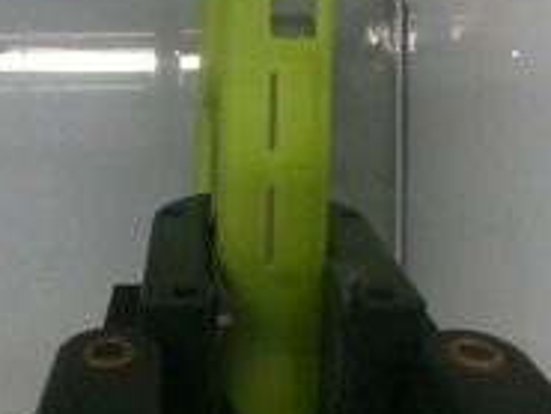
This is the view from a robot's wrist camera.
the spot at pixel (483,135) compared to the lime-green flat case at (272,84), nearer ... lime-green flat case at (272,84)
the spot at pixel (129,159) vs the spot at pixel (242,46) closest ... spot at pixel (242,46)
the spot at pixel (162,156) distance from lens (mm) ... 165
the lime-green flat case at (272,84)–the spot at pixel (483,135) distance (mm) ... 98
